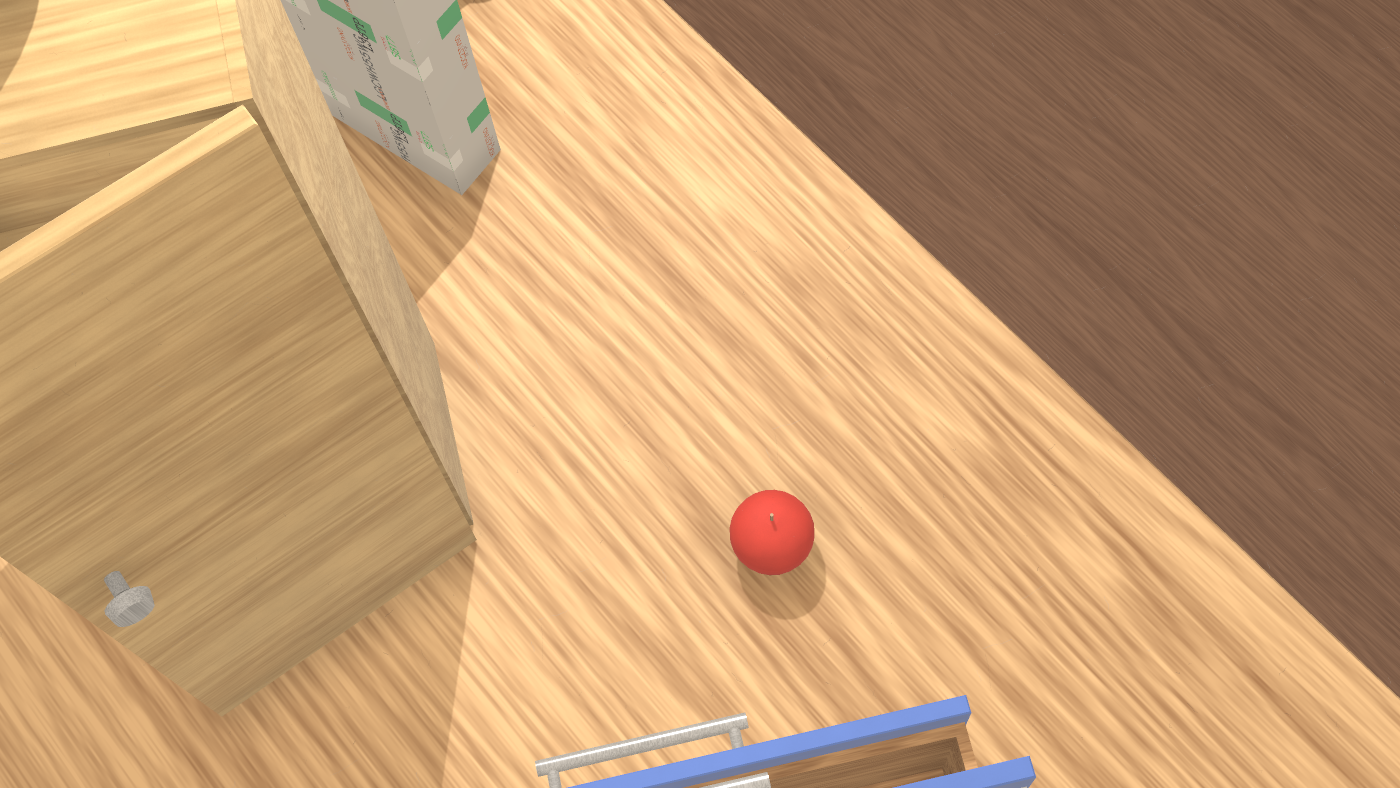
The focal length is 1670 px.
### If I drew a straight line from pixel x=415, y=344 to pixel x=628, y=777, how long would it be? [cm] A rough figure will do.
about 35 cm

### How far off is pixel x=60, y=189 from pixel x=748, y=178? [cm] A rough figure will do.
about 57 cm

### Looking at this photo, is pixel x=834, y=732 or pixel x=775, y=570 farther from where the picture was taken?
pixel x=775, y=570

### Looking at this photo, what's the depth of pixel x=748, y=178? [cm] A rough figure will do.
about 139 cm

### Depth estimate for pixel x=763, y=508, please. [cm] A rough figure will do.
about 121 cm

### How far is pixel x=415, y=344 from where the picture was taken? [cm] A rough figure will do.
about 119 cm

